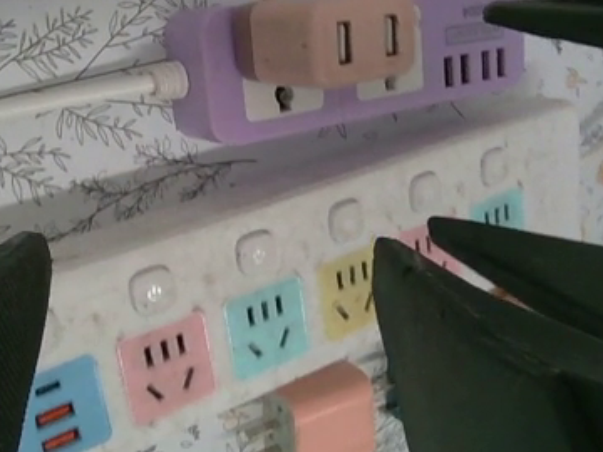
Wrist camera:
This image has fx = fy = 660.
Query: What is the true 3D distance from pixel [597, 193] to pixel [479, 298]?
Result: It's about 335 mm.
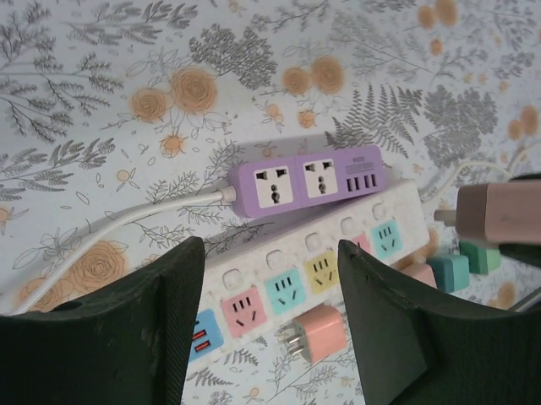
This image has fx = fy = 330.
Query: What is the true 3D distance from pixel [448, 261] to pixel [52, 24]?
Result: It's about 457 mm.
